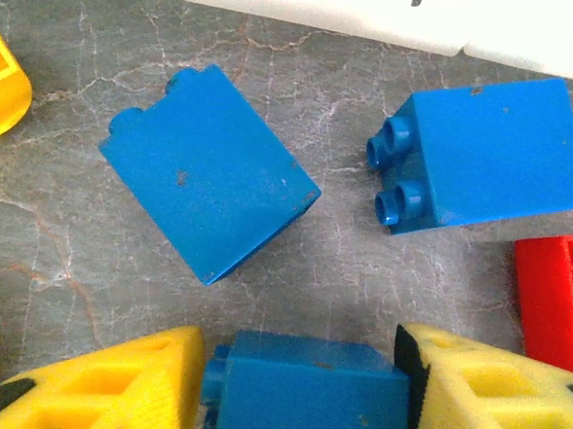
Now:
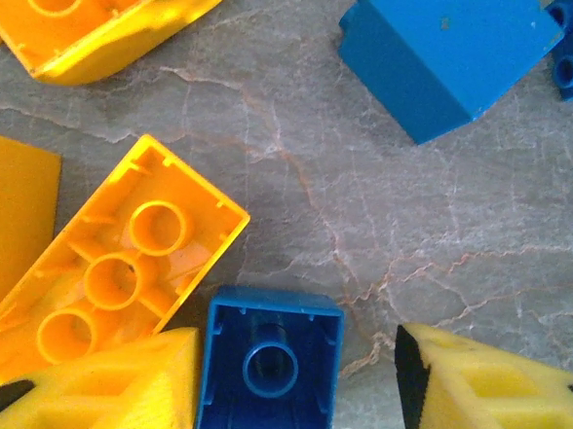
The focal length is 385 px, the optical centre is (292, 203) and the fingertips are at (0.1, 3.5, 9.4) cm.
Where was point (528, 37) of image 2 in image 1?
[276, 194]
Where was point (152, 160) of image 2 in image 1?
out of view
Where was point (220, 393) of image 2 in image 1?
out of view
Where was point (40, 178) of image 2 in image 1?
out of view
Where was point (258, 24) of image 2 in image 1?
[64, 144]
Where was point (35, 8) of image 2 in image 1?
out of view
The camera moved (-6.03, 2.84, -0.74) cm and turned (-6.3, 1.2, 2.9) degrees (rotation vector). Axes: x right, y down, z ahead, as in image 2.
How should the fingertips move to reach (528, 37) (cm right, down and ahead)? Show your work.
In image 1: (276, 194)
Lens distortion: small
Corrected for the turn = (276, 194) rotated by (6.3, -1.2, -2.9) degrees = (266, 152)
Shift in x = 266 - 528 = -262 px
Pixels from centre = 266 - 292 = -26 px
Depth = (focal length * move right - pixels from centre * move ahead) / shift = (385 * (-6.03) - (-26) * (-0.74)) / (-262) = (-2321.55 - 19.24) / (-262) = -2340.79 / (-262) = 8.9 cm
Right of the camera = (x - centre x) * depth / focal length = (528 - 292) * 8.9 / 385 = 5.5 cm
Down from the camera = (y - centre y) * depth / focal length = (37 - 203) * 8.9 / 385 = -3.8 cm
Offset = (right, down, depth) - fingertips = (5.5, -3.8, 8.9) - (0.1, 3.5, 9.4) = (5.4, -7.3, -0.5) cm
Between the fingers? no
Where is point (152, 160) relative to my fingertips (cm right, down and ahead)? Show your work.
In image 1: out of view, so can't triangulate
Estimated depth: about 9.3 cm
Right of the camera = (x - centre x) * depth / focal length = (152 - 292) * 9.3 / 385 = -3.4 cm
Down from the camera = (y - centre y) * depth / focal length = (160 - 203) * 9.3 / 385 = -1.0 cm
Offset = (right, down, depth) - fingertips = (-3.4, -1.0, 9.3) - (0.1, 3.5, 9.4) = (-3.5, -4.5, -0.1) cm
Between the fingers? no
